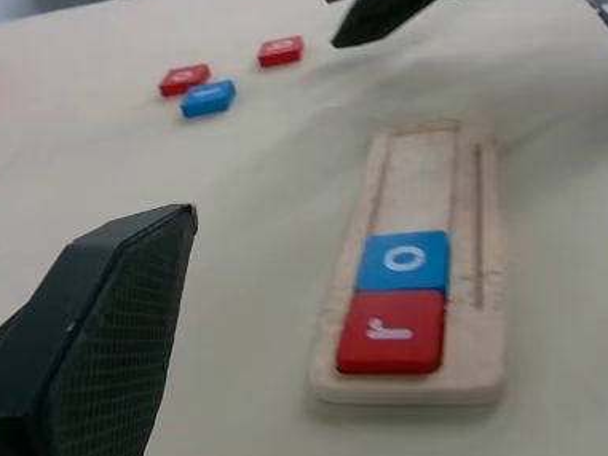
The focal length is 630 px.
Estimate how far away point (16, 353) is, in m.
0.062
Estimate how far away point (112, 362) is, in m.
0.070
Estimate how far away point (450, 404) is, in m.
0.178
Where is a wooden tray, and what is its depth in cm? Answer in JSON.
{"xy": [433, 171], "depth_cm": 27.4}
